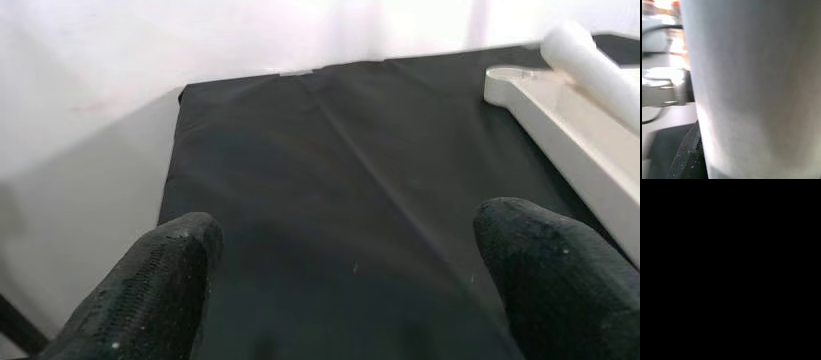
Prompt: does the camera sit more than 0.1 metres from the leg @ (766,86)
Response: nope

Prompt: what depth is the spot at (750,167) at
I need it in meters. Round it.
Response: 0.06 metres

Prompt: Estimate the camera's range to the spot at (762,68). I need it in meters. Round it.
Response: 0.04 metres

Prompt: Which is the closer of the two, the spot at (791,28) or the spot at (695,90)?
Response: the spot at (791,28)

